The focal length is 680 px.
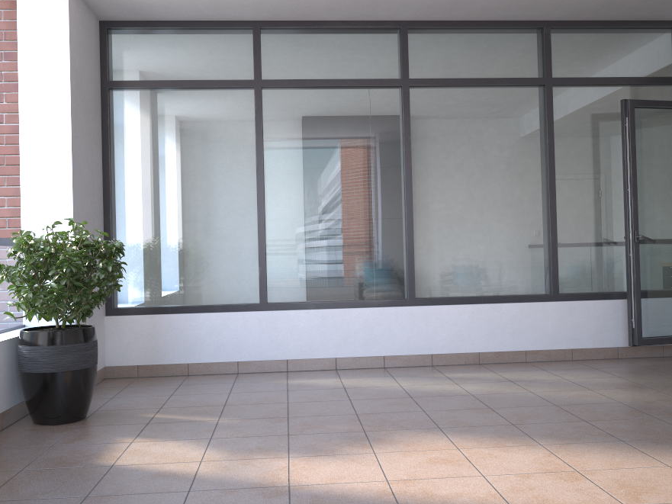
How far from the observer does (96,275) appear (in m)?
3.95

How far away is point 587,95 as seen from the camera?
19.1 ft

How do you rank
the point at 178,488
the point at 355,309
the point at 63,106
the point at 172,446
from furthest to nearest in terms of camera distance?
the point at 355,309
the point at 63,106
the point at 172,446
the point at 178,488

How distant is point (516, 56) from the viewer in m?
5.77

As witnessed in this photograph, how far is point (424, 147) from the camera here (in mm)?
5700

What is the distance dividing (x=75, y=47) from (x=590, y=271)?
4462mm

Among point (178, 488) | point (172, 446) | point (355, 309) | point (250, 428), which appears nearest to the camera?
point (178, 488)

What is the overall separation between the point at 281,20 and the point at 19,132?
225 centimetres

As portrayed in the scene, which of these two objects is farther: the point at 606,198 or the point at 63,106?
the point at 606,198

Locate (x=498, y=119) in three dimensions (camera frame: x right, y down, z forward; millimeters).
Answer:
(1383, -1130, 5752)

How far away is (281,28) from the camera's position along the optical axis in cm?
562

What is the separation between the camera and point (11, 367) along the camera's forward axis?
3.94 meters

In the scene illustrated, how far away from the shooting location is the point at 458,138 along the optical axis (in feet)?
18.8

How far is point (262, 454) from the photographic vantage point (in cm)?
320

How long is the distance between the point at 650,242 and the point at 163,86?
4.19 meters

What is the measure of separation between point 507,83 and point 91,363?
3.98 meters

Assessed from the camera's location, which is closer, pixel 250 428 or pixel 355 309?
pixel 250 428

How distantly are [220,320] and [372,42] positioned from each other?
264cm

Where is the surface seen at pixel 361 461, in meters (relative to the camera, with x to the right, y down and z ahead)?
(0.12, 0.94, 3.04)

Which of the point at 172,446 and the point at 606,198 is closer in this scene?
the point at 172,446

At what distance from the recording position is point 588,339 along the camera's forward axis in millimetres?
5722

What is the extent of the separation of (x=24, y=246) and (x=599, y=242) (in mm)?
4486

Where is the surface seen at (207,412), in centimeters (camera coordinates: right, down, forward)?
(-78, 98, 412)
